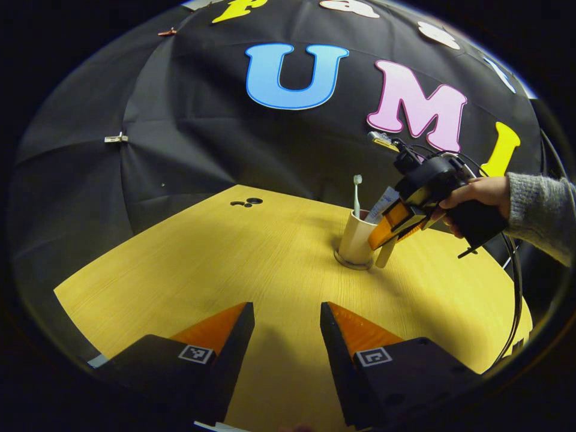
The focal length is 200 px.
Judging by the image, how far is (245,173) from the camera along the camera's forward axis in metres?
0.732

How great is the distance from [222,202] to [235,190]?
0.154 meters

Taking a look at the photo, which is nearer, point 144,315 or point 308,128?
point 144,315

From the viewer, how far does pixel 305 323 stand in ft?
0.716

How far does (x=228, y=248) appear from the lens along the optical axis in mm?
361

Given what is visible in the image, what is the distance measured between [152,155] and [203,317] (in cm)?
69.0

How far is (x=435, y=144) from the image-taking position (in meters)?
0.457

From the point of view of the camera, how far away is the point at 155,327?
0.515 feet

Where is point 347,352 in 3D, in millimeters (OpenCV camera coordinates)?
(33, 86, 77)

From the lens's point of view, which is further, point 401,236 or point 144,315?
point 401,236

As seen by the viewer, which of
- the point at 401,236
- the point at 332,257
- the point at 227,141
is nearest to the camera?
the point at 401,236

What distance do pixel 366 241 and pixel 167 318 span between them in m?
0.367

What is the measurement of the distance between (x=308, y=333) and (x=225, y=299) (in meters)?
0.126

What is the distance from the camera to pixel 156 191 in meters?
0.627

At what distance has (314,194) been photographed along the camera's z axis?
725 millimetres

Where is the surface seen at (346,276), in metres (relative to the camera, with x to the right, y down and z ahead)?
(0.109, 0.128, 0.332)

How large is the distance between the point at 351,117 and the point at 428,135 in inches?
10.67

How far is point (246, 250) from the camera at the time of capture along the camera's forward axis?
0.366m

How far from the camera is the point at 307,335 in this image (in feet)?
0.653

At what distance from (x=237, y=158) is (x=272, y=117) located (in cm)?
22.6

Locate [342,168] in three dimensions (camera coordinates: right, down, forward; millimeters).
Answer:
(188, -184, 623)

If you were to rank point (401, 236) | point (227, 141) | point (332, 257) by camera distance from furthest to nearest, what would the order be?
point (227, 141) > point (332, 257) > point (401, 236)

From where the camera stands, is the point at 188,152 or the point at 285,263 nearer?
the point at 285,263
